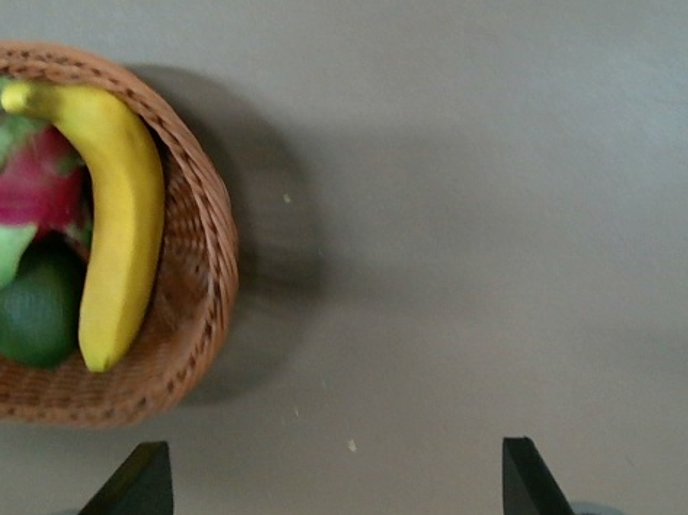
Q1. How far is it, along the gripper's heading, from the fingertips to the banana at (114, 141)?
A1. 16.6 cm

Q2. Find the left/right offset of the banana at (114, 141) relative to the tips of the gripper.
A2. left by 13.5 cm

Q3. What's the image-vertical offset of the banana at (114, 141) from the gripper's line in the wrist camera?
A3. up by 10.0 cm

